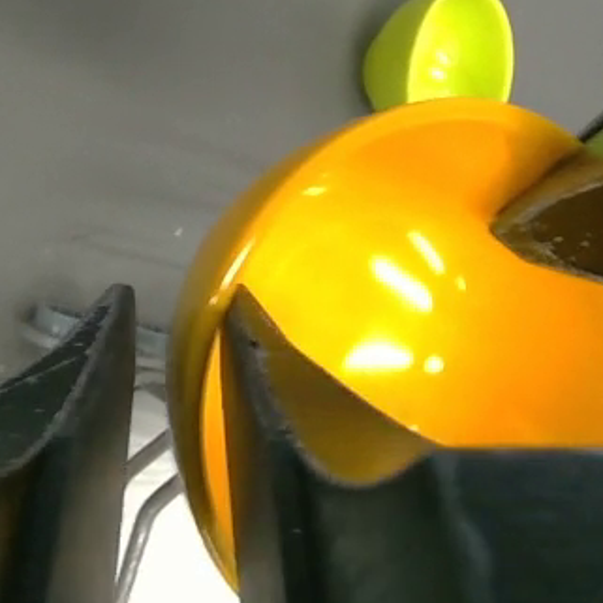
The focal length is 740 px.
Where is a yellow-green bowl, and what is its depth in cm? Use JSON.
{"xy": [444, 46], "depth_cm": 48.2}
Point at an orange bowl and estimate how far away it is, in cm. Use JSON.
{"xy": [365, 247], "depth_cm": 17.9}
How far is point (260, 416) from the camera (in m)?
0.084
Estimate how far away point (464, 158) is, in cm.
15.6
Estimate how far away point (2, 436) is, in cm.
7.5
